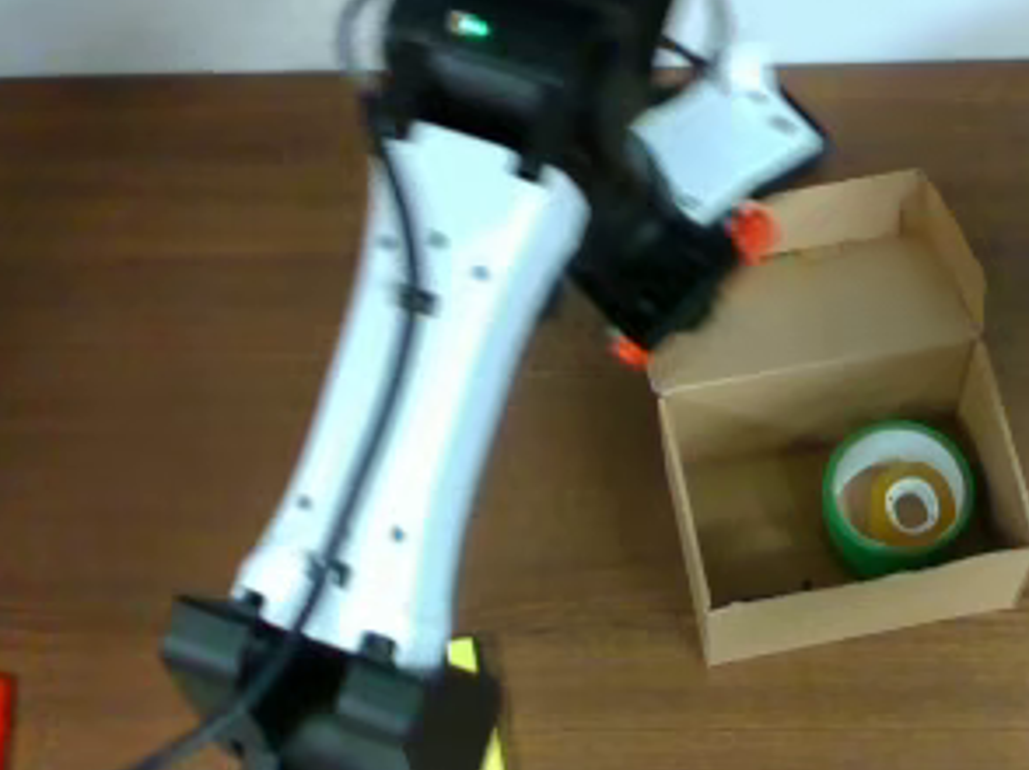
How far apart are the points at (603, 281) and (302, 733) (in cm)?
24.5
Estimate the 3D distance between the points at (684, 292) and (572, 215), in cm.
14.9
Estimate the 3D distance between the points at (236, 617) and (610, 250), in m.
0.23
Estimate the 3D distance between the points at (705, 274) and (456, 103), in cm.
18.4
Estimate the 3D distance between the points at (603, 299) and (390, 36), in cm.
17.8
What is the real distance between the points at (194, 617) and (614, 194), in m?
0.23
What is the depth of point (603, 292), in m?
0.71
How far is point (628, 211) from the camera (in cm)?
65.1
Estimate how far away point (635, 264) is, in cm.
69.1
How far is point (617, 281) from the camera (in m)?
0.71
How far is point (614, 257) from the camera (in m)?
0.68
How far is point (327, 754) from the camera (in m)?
0.59
